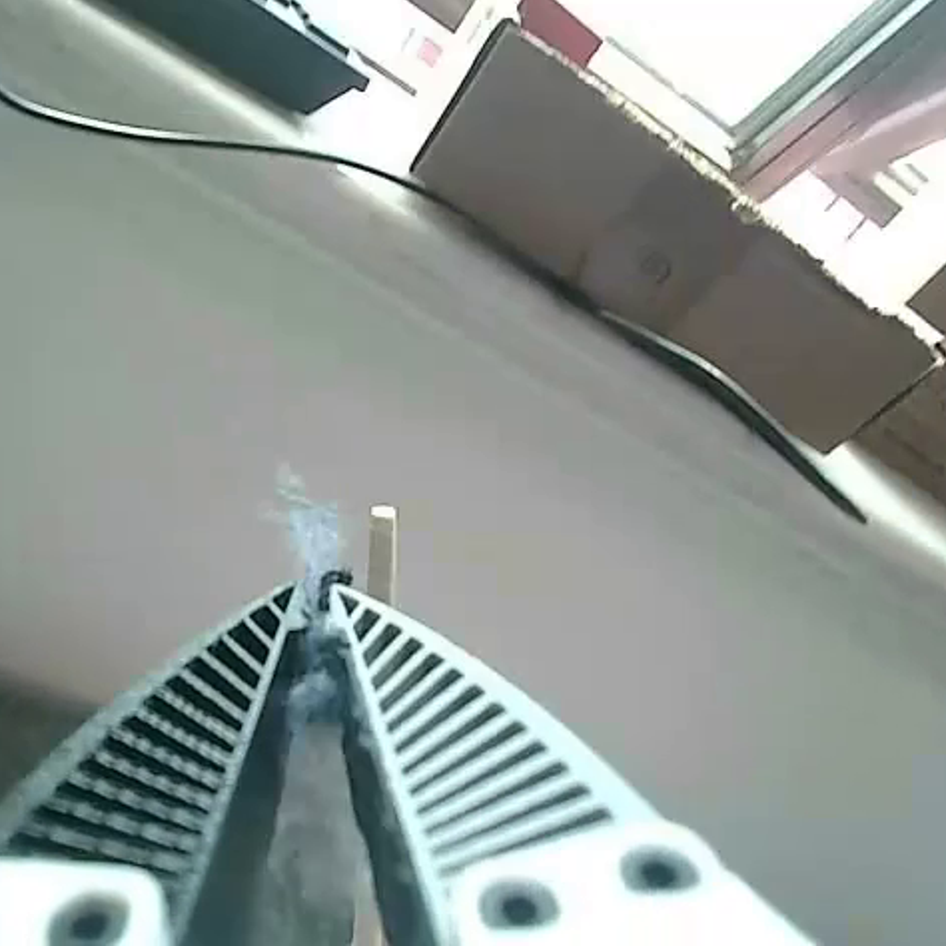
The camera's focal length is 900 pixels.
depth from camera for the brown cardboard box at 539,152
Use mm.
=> It's roughly 273 mm from the lens.
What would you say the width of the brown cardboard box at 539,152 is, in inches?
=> Probably around 2.0 in.
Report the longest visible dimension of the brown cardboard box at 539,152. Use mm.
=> 178 mm end to end.
